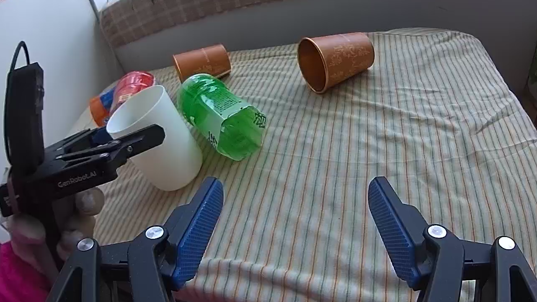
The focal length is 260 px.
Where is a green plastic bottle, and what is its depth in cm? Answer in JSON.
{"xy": [227, 120], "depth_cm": 23.7}
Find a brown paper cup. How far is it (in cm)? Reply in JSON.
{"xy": [332, 58], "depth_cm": 29.2}
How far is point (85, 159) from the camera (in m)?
0.138
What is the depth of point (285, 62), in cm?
41.5
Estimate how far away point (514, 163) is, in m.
0.180
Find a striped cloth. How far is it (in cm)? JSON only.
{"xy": [297, 253], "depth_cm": 18.0}
